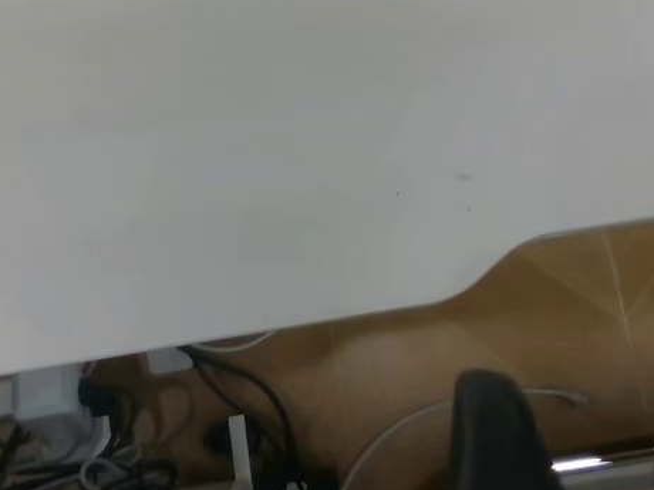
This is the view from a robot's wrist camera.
Query: Which is closest to the camera between the power strip at [39, 401] and the spot at pixel [634, 156]?
Result: spot at pixel [634, 156]
Query: Between the spot at pixel [267, 345] and the spot at pixel [434, 115], which is at greater depth?
Result: spot at pixel [267, 345]
Query: Can you tell how far the spot at pixel [567, 182] is from the camera (centimetres)? A rough figure will do. Digits only.
Result: 45
Query: What distance separates the spot at pixel [580, 294] from the camera (centimetres)? A rough figure will do. Digits only.
Result: 132
